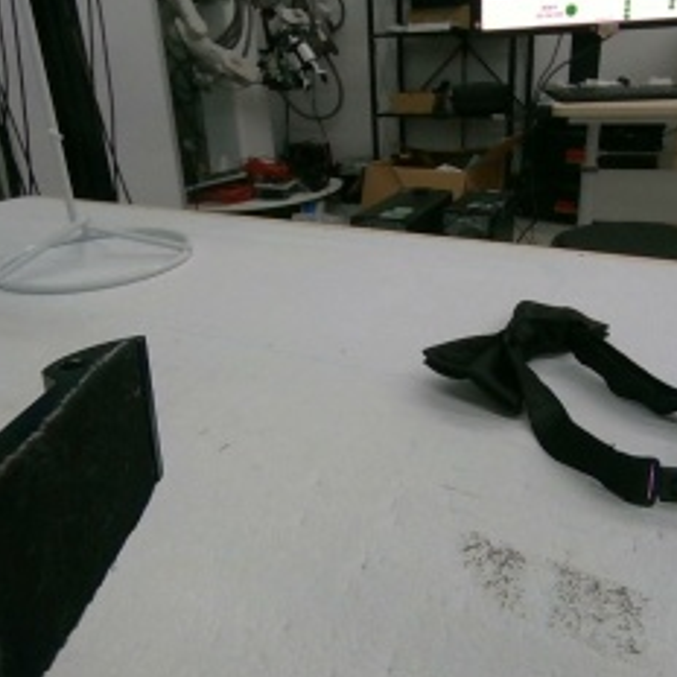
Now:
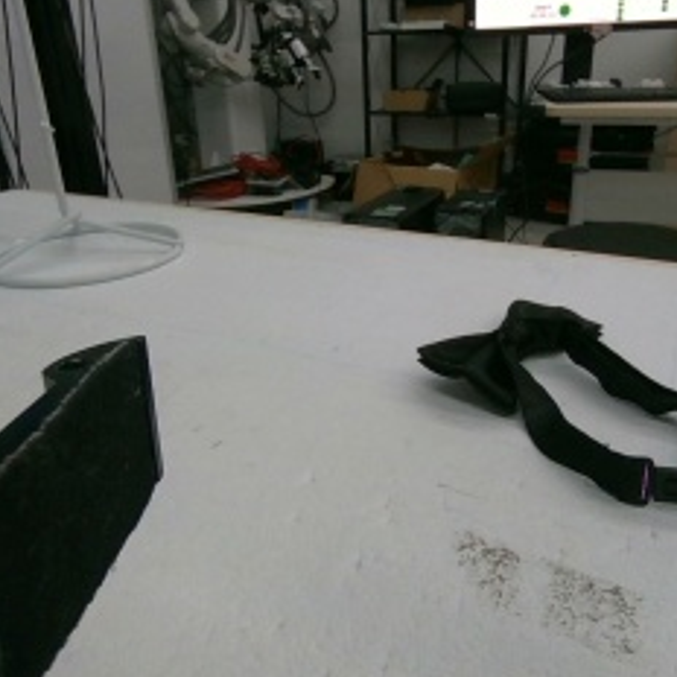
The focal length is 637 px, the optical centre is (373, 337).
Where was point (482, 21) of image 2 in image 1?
[489, 22]
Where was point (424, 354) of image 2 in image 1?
[430, 356]
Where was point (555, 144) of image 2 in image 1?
[563, 144]
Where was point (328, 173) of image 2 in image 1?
[336, 176]
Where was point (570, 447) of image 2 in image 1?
[576, 448]
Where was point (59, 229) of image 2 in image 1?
[68, 234]
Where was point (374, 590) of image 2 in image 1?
[380, 592]
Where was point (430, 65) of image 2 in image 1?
[437, 67]
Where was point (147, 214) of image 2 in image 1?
[155, 219]
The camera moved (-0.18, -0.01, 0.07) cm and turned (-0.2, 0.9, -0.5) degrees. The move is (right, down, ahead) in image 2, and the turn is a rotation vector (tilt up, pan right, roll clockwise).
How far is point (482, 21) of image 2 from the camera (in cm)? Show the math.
In image 1: (489, 22)
Lens distortion: small
With the camera's turn undone = (489, 22) rotated by (0.2, -0.9, 0.5) degrees = (482, 21)
Disparity in x = 482 − 482 = 0 px, too small to triangulate
Depth ≈ 160.7 cm
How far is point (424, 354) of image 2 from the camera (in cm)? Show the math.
In image 1: (430, 356)
Lens distortion: small
With the camera's turn undone = (430, 356) rotated by (0.2, -0.9, 0.5) degrees = (420, 354)
Disparity in x = 420 − 424 = -4 px, too small to triangulate
Depth ≈ 26.0 cm
